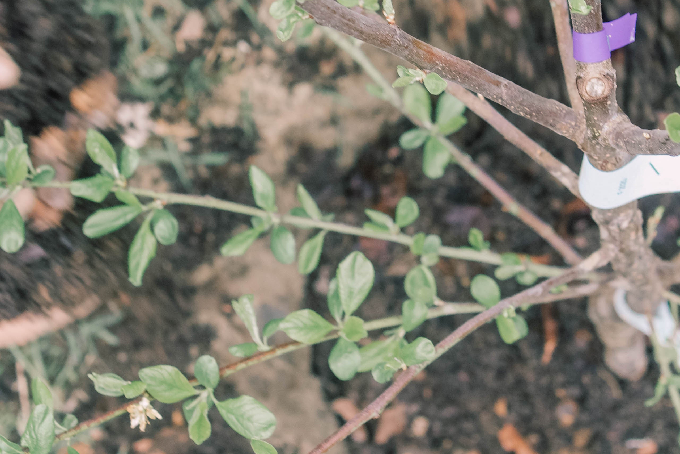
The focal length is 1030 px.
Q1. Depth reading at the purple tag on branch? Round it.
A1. 0.43m

